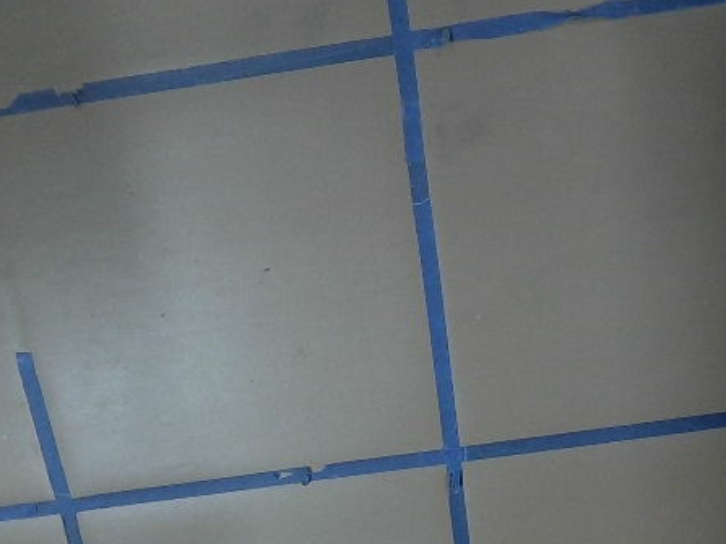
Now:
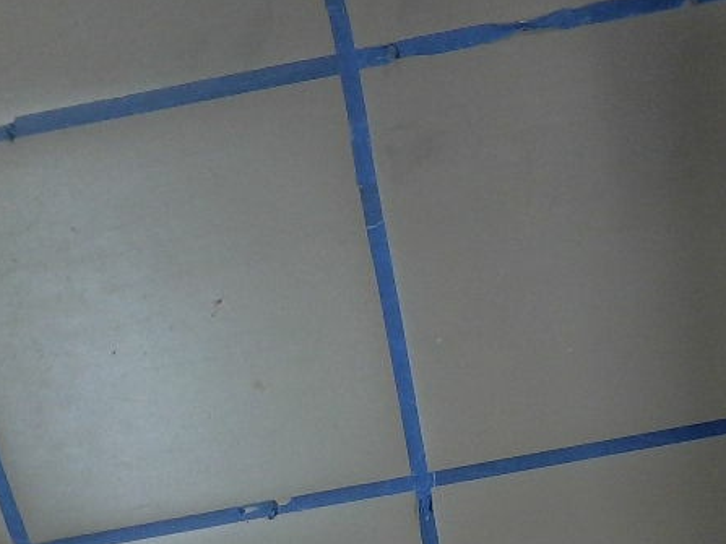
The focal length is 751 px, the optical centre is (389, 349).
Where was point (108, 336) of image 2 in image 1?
[158, 299]
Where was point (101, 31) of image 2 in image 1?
[169, 4]
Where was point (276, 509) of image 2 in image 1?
[311, 475]
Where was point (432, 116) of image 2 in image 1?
[482, 98]
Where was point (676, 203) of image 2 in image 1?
[714, 193]
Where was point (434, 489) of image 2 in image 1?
[465, 464]
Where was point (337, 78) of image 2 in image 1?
[391, 58]
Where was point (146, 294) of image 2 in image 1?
[197, 260]
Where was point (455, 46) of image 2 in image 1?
[507, 31]
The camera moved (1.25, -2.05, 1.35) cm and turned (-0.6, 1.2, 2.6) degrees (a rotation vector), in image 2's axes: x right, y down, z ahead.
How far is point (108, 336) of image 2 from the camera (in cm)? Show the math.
Match in image 1: (158, 299)
Lens distortion: small
Corrected for the turn = (158, 299) rotated by (0.6, -1.2, -2.6) degrees = (138, 302)
Parallax in y = 302 - 336 = -34 px
Pixels from centre = 302 - 349 = -47 px
Depth = (focal length * move down - pixels from centre * move ahead) / parallax = (751 * (-2.05) - (-47) * 1.35) / (-34) = (-1539.55 - (-63.45)) / (-34) = -1476.1 / (-34) = 43.4 cm
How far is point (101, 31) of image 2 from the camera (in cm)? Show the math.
Match in image 1: (169, 4)
Lens distortion: small
Corrected for the turn = (169, 4) rotated by (0.6, -1.2, -2.6) degrees = (135, 3)
Parallax in x = 135 - 101 = 34 px
Pixels from centre = 135 - 389 = -254 px
Depth = (focal length * move right - pixels from centre * move ahead) / parallax = (751 * 1.25 - (-254) * 1.35) / 34 = (938.75 - (-342.9)) / 34 = 1281.65 / 34 = 37.7 cm
